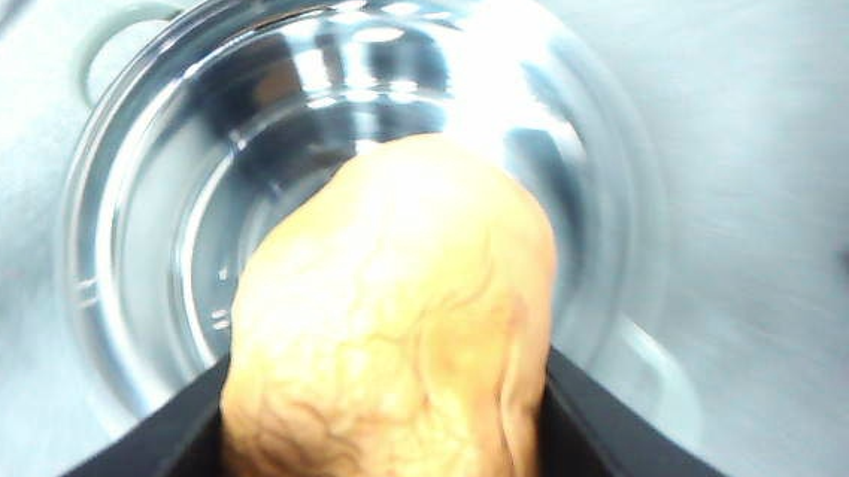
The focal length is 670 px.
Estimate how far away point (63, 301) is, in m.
0.270
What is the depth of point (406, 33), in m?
0.306
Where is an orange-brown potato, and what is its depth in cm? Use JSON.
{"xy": [387, 352], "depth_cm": 8.5}
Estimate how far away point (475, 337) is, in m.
0.089
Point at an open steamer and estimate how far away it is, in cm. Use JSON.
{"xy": [275, 161], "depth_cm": 37.2}
